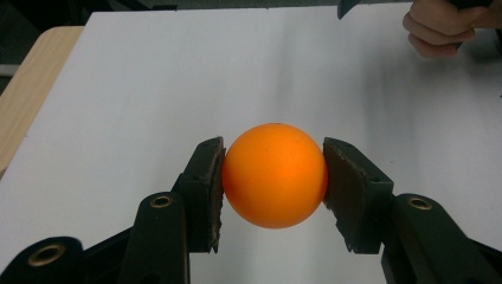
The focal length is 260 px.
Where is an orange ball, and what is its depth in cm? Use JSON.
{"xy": [274, 170], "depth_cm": 7.4}
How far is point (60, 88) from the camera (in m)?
0.31
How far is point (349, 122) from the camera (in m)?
0.25
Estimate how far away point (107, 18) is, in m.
0.35
